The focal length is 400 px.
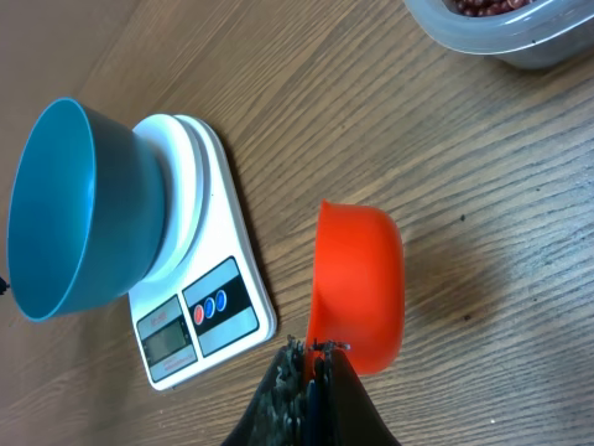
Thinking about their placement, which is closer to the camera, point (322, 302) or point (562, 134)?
point (322, 302)

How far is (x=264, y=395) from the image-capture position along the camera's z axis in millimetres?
70

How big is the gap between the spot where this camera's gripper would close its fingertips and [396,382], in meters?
0.15

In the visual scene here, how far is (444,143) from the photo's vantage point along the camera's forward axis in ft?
0.71

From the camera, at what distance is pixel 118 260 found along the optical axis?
280 mm

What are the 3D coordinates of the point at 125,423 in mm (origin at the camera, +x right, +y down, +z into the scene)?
(-164, 192, 396)

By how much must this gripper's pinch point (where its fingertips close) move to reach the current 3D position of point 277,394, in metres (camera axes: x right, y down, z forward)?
(-0.009, -0.005, -0.025)

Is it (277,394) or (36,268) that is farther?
(36,268)

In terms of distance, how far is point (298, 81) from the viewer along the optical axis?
29.8cm

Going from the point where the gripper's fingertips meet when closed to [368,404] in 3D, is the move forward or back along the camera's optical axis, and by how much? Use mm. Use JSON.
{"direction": "back", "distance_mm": 28}

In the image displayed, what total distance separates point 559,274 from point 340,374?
0.15 m

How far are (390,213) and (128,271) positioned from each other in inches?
7.46

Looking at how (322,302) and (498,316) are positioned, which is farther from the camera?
(498,316)

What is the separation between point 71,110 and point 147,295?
0.16 m

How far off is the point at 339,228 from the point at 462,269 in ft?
0.34

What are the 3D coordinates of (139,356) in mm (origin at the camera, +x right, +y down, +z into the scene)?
(-150, 127, 394)

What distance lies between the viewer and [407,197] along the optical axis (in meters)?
0.23

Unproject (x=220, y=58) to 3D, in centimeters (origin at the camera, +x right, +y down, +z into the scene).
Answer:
(-6.8, -14.7, 36.4)

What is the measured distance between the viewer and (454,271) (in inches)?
8.13

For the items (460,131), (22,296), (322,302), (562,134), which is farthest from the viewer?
(22,296)

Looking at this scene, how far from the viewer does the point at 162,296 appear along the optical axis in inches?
13.38

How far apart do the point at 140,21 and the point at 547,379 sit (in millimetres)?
524

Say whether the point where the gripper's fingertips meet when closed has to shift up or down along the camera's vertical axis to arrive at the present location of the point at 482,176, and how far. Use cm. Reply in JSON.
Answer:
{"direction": "up", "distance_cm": 5.8}

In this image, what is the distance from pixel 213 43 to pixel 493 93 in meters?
0.27

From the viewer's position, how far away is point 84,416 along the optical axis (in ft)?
1.48

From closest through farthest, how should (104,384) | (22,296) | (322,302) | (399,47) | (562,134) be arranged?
1. (322,302)
2. (562,134)
3. (399,47)
4. (22,296)
5. (104,384)

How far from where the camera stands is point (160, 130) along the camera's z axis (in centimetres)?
33.9
